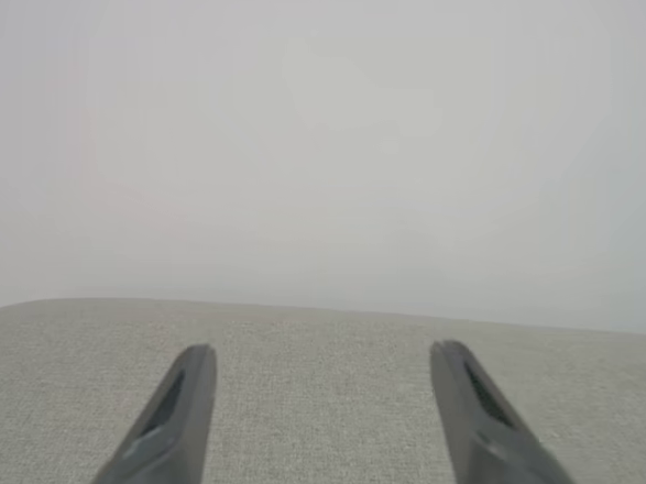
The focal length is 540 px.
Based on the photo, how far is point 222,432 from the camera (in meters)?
0.310

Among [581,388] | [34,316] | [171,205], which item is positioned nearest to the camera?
[581,388]

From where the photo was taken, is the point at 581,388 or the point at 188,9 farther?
the point at 188,9

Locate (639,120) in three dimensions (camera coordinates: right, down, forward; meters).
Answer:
(0.343, -0.132, 0.586)

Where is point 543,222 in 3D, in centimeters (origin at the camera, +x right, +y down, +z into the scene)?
(25.4, -2.2, 62.5)

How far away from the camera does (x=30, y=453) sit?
29.2 cm

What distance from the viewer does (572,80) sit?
0.565 metres

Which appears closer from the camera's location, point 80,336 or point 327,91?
point 80,336

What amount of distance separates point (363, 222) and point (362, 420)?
0.317 meters

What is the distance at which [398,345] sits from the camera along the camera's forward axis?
1.304ft

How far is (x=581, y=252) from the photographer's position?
0.644 meters

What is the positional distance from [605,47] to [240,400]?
1.643 feet

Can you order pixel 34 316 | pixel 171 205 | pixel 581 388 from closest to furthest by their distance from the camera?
1. pixel 581 388
2. pixel 34 316
3. pixel 171 205

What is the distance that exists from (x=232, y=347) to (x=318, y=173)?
248 millimetres

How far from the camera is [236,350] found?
39.0 centimetres

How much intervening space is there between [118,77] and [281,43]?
161mm

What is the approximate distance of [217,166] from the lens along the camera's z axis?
0.573 m

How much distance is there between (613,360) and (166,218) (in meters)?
0.447

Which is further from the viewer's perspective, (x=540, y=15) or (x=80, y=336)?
(x=540, y=15)

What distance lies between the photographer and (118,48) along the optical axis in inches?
20.54

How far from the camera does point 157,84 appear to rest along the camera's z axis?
1.765ft

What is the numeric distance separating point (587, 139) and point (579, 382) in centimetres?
33.1

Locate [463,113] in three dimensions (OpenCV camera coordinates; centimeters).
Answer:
(14.6, -13.3, 57.0)
